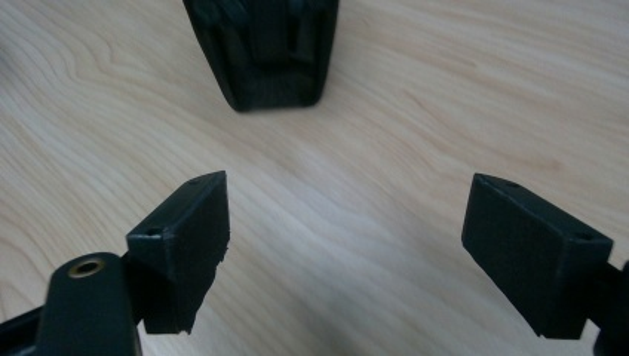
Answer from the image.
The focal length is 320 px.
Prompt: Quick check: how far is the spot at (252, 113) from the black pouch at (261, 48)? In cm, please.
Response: 4.6

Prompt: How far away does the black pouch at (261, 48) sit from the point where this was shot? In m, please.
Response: 0.170

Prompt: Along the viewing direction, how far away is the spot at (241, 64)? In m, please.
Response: 0.177

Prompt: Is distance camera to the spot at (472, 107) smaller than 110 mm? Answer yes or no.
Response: No.

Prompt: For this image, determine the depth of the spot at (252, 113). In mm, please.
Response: 205

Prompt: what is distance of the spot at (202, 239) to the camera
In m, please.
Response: 0.080

